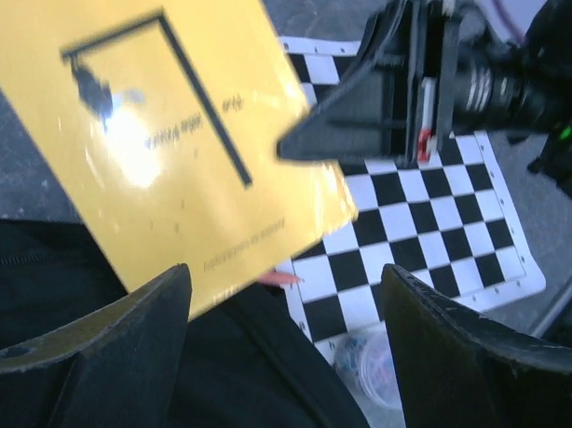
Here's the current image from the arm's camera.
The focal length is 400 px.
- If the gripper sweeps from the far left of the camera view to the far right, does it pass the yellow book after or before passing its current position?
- Before.
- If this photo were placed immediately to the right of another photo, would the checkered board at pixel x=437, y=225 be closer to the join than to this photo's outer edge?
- No.
